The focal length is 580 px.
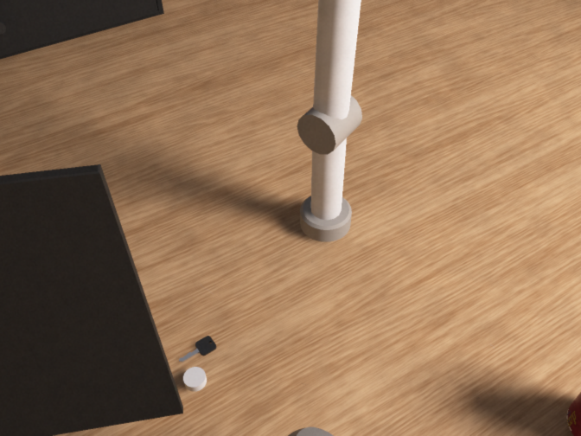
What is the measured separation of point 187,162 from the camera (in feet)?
3.266

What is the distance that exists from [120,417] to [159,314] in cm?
20.8

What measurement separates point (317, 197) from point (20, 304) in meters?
0.465

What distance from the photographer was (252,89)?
1135mm

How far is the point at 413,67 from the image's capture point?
3.881ft

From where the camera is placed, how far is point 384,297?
2.634ft

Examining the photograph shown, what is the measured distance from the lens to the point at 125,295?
1.480 ft

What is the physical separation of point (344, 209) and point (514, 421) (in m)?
0.365

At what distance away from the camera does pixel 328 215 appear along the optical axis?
84.8 centimetres

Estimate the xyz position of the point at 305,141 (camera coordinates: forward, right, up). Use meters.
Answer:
(0.752, 0.020, 0.099)

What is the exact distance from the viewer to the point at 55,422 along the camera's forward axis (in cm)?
58.0

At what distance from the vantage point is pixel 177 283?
32.46 inches

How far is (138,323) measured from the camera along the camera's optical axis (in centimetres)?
48.0

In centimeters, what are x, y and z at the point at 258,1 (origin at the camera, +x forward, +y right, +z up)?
(137.3, -7.4, 50.9)

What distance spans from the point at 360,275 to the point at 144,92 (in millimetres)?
586

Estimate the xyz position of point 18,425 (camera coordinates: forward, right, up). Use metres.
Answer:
(0.571, -0.262, -0.200)
